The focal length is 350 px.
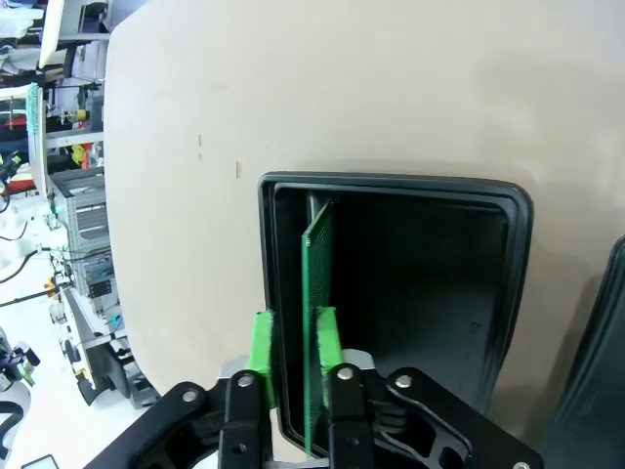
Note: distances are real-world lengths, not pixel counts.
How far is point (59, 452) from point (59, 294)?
1708 mm

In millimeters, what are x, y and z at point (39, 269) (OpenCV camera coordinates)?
(-2002, 186, 2024)

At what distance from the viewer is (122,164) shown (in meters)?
0.42

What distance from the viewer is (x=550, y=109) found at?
0.11m

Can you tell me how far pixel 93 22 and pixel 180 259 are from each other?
393.9cm

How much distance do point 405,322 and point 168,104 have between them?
288 mm

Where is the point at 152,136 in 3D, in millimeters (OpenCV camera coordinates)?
(-172, -114, 339)

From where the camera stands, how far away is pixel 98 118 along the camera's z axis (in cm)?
208.3

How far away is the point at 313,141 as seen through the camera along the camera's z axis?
0.651 ft

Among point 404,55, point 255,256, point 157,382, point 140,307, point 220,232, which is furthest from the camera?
point 157,382

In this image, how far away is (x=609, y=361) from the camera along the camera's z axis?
0.358 feet

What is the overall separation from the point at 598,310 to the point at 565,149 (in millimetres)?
64

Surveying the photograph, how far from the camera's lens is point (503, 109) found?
12.6cm

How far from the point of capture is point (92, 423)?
261.9 centimetres

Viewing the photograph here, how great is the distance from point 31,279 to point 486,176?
277.4 cm

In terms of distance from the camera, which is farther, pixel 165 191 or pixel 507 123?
pixel 165 191

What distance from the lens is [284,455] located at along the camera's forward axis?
0.979 feet

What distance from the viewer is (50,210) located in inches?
80.16

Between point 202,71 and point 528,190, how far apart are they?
0.25m

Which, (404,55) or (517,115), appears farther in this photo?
(404,55)

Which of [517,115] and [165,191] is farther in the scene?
[165,191]

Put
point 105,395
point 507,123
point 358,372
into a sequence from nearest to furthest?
1. point 358,372
2. point 507,123
3. point 105,395

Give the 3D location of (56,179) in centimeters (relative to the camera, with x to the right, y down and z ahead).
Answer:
(-178.4, -44.5, 196.0)
